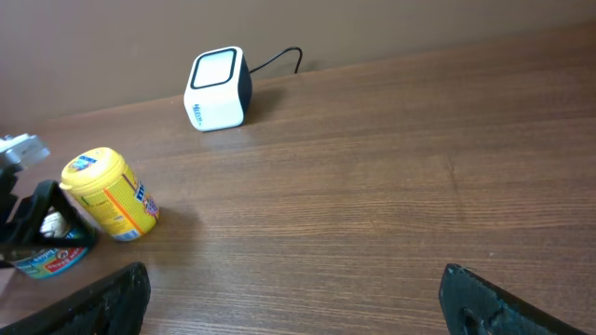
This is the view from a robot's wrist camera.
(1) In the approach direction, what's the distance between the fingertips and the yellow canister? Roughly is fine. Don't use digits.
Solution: Seven inches
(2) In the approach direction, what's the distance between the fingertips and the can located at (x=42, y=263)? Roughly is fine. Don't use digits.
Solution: Six inches
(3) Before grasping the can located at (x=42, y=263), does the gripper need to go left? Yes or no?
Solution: Yes
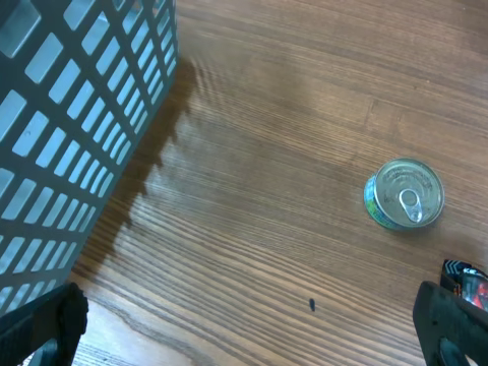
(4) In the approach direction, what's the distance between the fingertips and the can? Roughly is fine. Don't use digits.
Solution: Nine inches
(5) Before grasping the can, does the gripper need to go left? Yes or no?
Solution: No
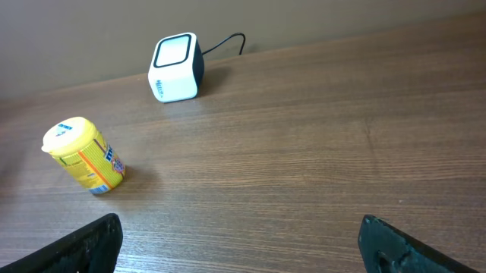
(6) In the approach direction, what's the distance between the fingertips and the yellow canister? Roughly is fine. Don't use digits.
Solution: Seven inches
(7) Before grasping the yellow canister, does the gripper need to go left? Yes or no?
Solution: Yes
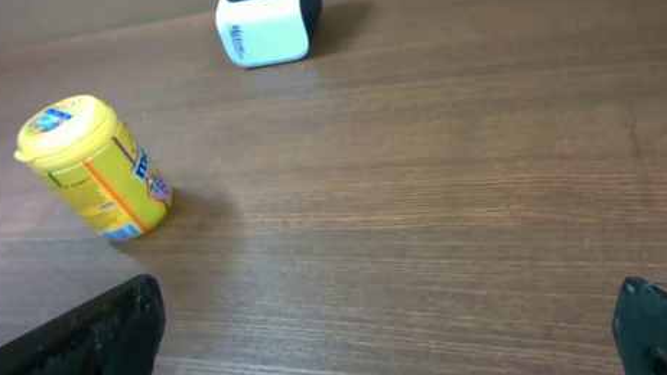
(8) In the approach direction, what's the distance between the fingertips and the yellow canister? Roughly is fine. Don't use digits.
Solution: Seven inches
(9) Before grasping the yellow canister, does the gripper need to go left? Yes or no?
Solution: Yes
